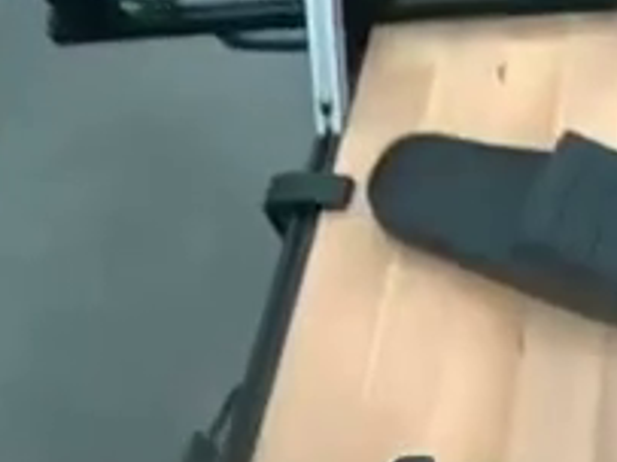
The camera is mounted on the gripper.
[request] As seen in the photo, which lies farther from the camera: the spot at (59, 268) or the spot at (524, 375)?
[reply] the spot at (59, 268)
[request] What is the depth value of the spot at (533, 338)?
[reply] approximately 0.6 m
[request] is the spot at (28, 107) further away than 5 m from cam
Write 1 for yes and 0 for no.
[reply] 0
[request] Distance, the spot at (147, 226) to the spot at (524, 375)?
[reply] approximately 1.6 m
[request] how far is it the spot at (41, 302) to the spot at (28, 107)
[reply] approximately 0.6 m
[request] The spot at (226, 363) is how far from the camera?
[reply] approximately 0.7 m
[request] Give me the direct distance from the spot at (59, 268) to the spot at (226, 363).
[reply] approximately 1.5 m
